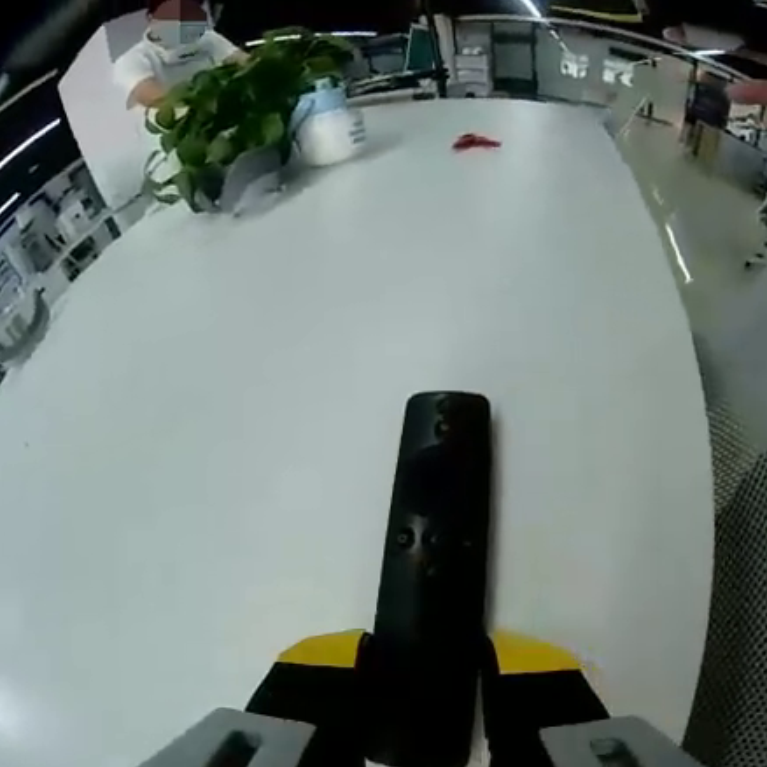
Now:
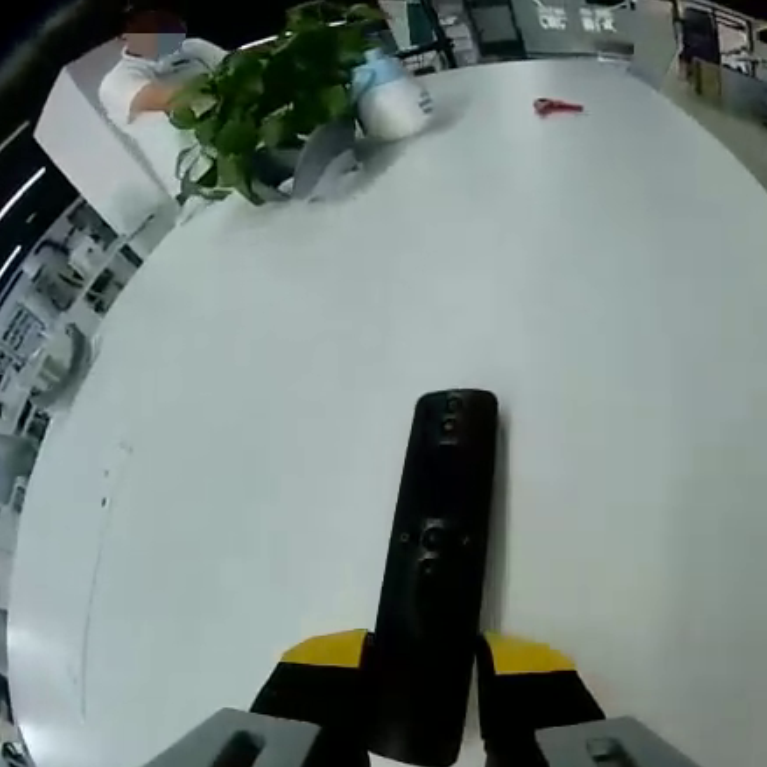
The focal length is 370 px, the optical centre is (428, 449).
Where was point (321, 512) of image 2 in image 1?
[134, 454]
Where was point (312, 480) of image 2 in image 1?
[137, 433]
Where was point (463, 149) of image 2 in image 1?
[364, 179]
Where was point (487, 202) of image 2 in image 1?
[342, 228]
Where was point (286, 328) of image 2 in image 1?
[166, 322]
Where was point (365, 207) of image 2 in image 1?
[261, 227]
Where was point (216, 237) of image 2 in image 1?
[164, 234]
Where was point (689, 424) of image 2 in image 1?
[388, 414]
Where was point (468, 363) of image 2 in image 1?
[248, 358]
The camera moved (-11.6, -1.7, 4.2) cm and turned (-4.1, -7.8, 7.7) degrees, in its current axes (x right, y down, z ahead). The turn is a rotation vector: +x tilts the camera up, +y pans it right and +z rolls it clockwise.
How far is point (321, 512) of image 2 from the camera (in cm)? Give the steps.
Same point in image 1: (134, 454)
Lens distortion: too large to triangulate
Depth ≈ 17.5 cm
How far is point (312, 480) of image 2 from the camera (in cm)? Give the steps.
Same point in image 1: (137, 433)
Lens distortion: too large to triangulate
Depth ≈ 18.4 cm
